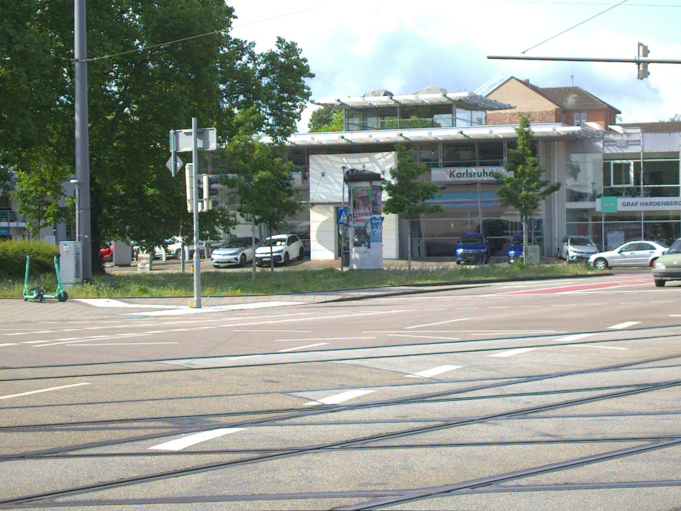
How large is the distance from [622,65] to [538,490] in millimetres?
29051

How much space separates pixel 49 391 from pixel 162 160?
138ft

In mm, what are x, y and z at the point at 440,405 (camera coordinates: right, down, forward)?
(911, 1354, 13274)

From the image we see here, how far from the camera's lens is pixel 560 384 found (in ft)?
49.4

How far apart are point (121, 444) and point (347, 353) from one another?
29.2 ft

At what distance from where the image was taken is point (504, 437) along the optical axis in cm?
1114

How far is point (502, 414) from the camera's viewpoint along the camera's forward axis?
12.6 metres

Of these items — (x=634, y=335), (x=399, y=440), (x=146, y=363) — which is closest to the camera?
(x=399, y=440)

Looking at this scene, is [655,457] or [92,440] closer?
[655,457]

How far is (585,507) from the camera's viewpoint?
8.13 metres

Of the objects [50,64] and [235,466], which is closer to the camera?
[235,466]

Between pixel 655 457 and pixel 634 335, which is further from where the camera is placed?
pixel 634 335

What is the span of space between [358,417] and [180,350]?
8239 millimetres

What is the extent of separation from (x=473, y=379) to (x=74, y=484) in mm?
7362

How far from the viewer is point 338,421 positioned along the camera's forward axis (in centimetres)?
1226

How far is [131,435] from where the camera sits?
1157 cm

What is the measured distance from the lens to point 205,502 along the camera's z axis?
332 inches

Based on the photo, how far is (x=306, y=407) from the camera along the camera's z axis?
43.7 feet

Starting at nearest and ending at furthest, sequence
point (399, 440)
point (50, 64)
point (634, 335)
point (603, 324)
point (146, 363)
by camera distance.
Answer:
1. point (399, 440)
2. point (146, 363)
3. point (634, 335)
4. point (603, 324)
5. point (50, 64)

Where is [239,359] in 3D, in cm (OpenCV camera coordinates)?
(-131, 135, 1908)

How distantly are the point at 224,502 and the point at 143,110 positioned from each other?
49761 millimetres

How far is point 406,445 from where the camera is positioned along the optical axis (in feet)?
35.1

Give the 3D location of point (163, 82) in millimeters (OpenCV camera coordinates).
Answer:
(-7495, -7290, 61787)
